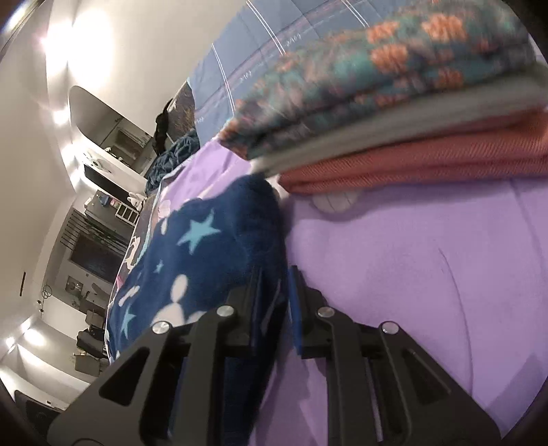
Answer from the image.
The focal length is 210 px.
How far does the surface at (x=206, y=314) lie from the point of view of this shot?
7.6 centimetres
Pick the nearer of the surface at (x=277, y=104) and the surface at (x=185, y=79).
the surface at (x=277, y=104)
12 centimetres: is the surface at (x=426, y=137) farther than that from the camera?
no
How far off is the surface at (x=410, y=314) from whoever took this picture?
6.6 centimetres
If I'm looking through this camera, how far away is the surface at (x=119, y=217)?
367.5 centimetres
